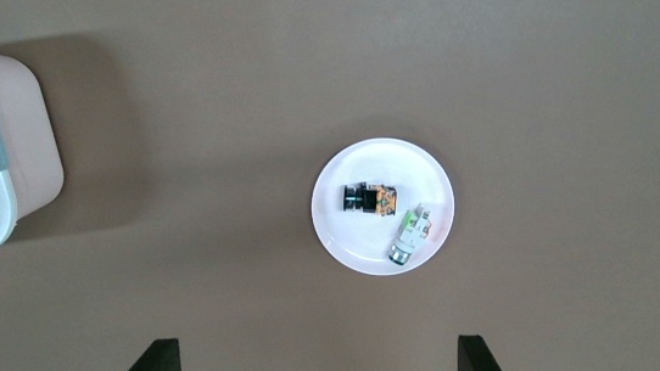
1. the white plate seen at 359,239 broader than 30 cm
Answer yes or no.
no
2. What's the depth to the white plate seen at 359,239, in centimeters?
Estimated at 63.4 cm.
